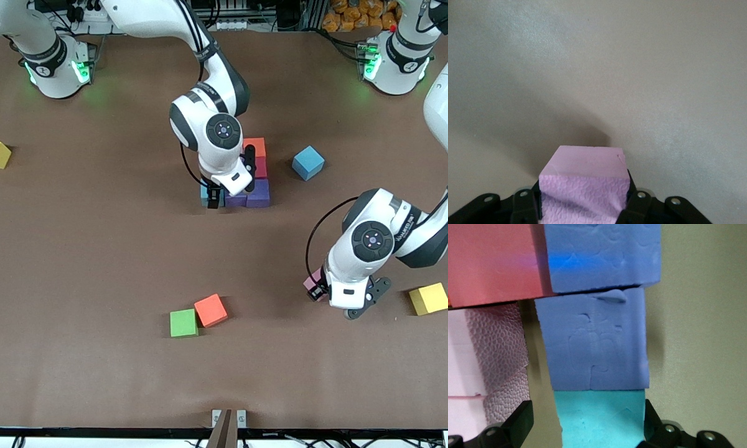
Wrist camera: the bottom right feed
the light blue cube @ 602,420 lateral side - right
